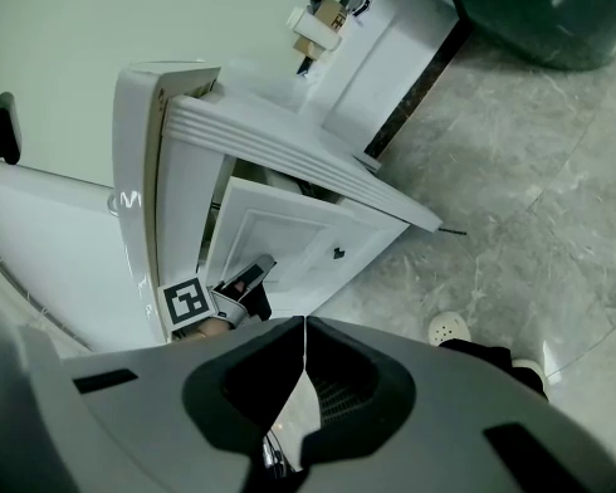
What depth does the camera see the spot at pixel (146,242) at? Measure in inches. 10.4 inches
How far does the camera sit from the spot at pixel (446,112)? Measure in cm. 52.1 centimetres
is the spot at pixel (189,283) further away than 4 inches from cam yes
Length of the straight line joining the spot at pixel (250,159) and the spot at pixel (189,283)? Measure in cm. 19.6 centimetres
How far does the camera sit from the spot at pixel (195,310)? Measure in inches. 8.9 inches
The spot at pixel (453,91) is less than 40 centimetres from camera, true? no
